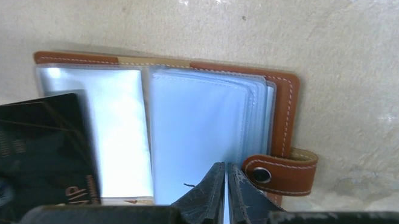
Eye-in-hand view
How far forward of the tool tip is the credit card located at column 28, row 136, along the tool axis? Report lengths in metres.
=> 0.009 metres.
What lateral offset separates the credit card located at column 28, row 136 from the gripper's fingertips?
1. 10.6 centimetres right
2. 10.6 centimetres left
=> 2. 10.6 centimetres left
